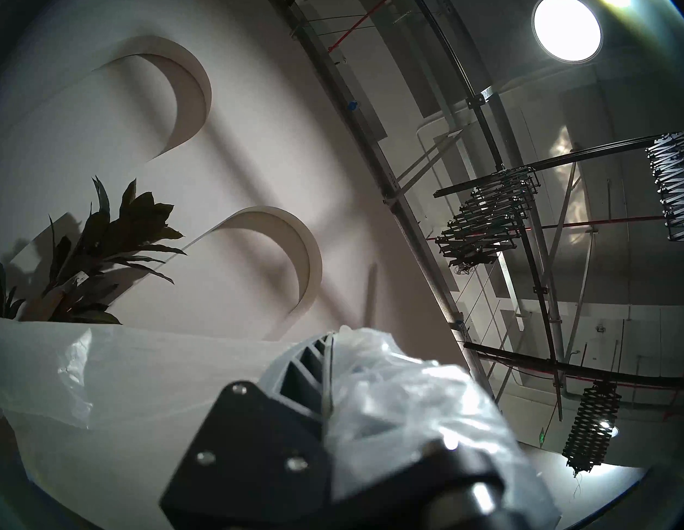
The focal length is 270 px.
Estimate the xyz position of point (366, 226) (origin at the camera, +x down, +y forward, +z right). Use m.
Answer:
(-0.320, 2.178, 0.202)

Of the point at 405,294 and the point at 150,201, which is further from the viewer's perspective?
the point at 405,294

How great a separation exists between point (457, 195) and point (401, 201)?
2109 millimetres

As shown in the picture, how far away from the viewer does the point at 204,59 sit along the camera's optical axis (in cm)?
141.8

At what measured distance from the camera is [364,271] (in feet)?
7.021

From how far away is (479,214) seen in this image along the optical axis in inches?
43.29

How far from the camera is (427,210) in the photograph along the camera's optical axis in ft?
14.866

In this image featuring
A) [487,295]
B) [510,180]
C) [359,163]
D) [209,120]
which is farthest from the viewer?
[487,295]

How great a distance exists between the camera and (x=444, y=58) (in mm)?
2897

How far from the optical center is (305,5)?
10.451ft

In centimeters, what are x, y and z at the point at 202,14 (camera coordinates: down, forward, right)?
(-166.7, 137.4, -92.7)

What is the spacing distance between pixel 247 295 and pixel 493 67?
3.518 meters

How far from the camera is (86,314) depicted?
103.7cm

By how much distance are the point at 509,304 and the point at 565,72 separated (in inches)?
151.09

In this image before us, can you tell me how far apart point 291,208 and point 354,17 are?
3235 millimetres

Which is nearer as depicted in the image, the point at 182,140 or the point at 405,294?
the point at 182,140

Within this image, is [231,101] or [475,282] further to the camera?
[475,282]

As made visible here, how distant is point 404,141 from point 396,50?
128.0cm

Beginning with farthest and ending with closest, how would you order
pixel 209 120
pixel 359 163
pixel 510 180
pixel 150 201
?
pixel 359 163
pixel 209 120
pixel 510 180
pixel 150 201

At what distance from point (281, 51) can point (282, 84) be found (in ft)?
0.940

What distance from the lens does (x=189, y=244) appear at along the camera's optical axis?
58.98 inches

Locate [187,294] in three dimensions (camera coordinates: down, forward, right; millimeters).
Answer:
(178, 1540, -939)

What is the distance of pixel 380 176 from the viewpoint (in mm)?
2282
